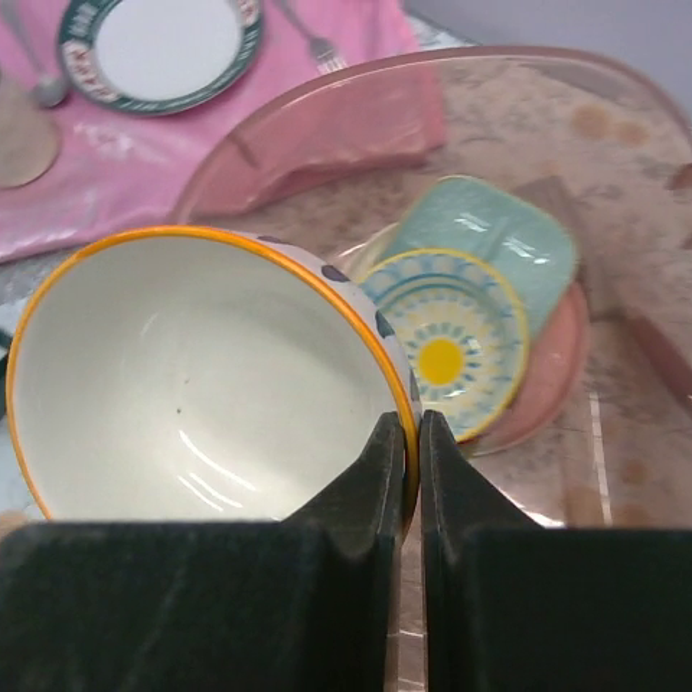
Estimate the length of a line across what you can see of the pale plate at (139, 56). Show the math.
Actual span ~ 18.5 cm
Edge pixels: (59, 57), (253, 57)
Apparent span = 253 - 59 = 194 px
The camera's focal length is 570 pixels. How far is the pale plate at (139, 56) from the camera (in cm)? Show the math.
Depth = focal length * actual span / apparent span = 570 * 18.5 / 194 = 54.4 cm
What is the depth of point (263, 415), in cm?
18.2
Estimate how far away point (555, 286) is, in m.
0.429
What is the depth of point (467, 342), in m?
0.362
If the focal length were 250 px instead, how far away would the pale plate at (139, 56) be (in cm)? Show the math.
Depth = focal length * actual span / apparent span = 250 * 18.5 / 194 = 23.8 cm
